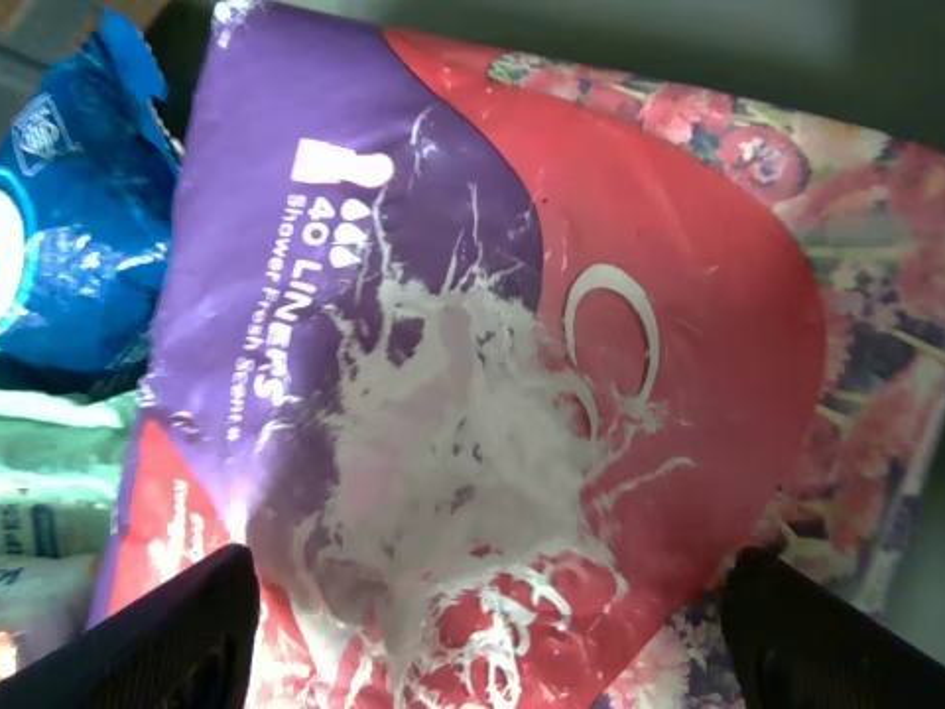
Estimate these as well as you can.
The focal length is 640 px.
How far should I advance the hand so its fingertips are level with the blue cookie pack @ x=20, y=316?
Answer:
About 4.7 centimetres.
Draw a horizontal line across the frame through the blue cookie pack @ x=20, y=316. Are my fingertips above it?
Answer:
No.
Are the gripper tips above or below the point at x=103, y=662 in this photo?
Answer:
In the photo, the gripper tips are above the point at x=103, y=662.
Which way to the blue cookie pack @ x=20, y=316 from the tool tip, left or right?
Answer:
Looks like left.
